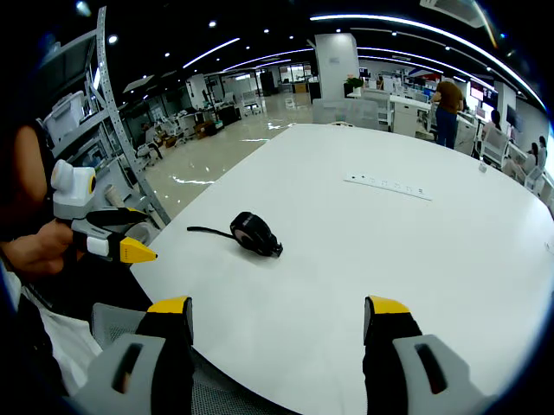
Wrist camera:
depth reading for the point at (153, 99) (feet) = 14
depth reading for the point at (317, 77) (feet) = 16
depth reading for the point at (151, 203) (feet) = 3
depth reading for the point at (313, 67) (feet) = 15
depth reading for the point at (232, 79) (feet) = 16
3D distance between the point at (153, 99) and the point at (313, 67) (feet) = 18
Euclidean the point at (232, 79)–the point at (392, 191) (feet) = 22
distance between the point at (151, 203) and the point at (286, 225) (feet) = 3
